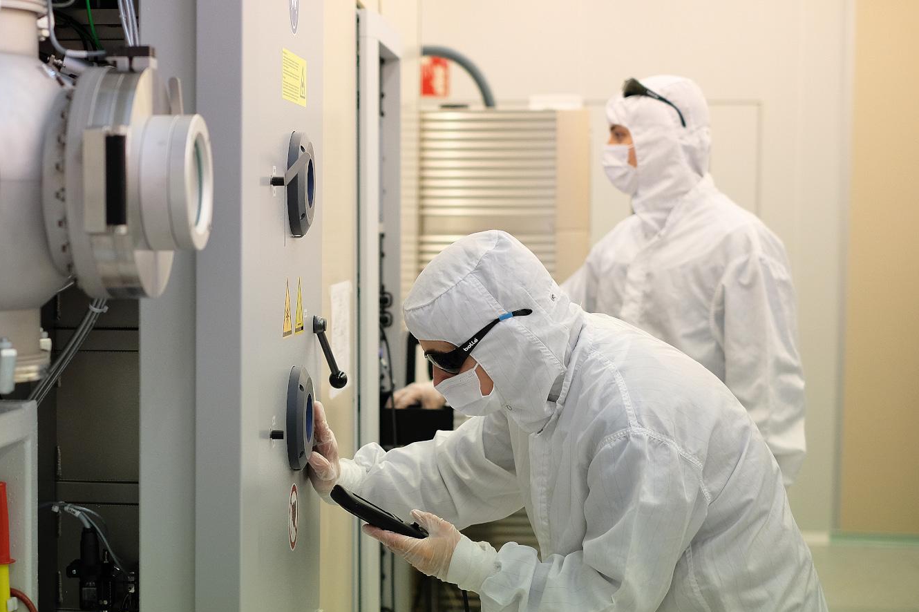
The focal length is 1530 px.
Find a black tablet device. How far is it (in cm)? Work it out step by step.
Pixel: (376, 514)
Edges: (332, 494), (425, 536)
Size in the image = sqrt((425 - 332)^2 + (536 - 494)^2) = 102 px
Physical size: about 14.9 cm
Distance from the camera = focal length * physical size / size in the image = 1530 * 14.9 / 102 = 223.5 cm
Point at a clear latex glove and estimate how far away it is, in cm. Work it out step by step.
Pixel: (323, 455)
Edges: (320, 402), (326, 497)
Size in the image = sqrt((326 - 320)^2 + (497 - 402)^2) = 95 px
Physical size: about 14.9 cm
Distance from the camera = focal length * physical size / size in the image = 1530 * 14.9 / 95 = 240.0 cm
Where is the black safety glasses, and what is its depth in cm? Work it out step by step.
Pixel: (469, 346)
Edges: (435, 366), (527, 309)
Size in the image = sqrt((527 - 435)^2 + (366 - 309)^2) = 108 px
Physical size: about 15.7 cm
Distance from the camera = focal length * physical size / size in the image = 1530 * 15.7 / 108 = 222.4 cm
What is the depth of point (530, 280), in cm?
218.5
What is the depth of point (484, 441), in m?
2.513
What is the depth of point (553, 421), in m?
2.247
